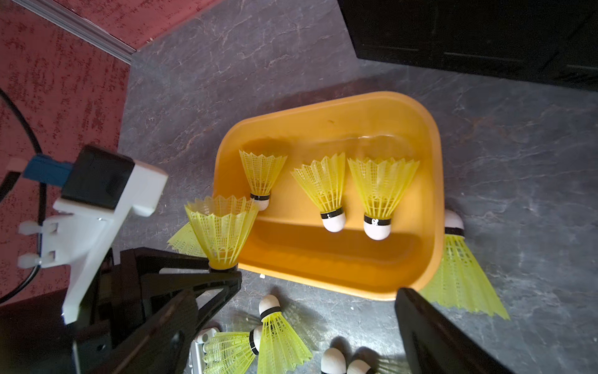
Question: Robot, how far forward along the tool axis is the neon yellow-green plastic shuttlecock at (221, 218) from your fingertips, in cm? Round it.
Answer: 8 cm

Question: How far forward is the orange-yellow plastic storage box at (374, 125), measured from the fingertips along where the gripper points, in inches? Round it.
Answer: 7 in

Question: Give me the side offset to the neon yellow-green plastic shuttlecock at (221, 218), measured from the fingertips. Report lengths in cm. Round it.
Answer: 6 cm left

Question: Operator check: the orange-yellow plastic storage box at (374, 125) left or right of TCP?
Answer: right

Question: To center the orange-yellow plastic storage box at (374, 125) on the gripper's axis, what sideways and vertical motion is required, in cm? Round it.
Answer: 8 cm right and 4 cm up

